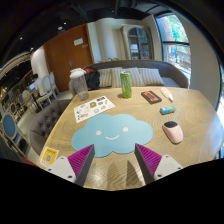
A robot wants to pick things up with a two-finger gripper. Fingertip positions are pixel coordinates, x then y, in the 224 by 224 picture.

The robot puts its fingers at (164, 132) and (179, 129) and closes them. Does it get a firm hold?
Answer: Yes

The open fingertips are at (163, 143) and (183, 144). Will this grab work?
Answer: No

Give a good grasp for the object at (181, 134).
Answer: [[165, 137], [183, 134]]

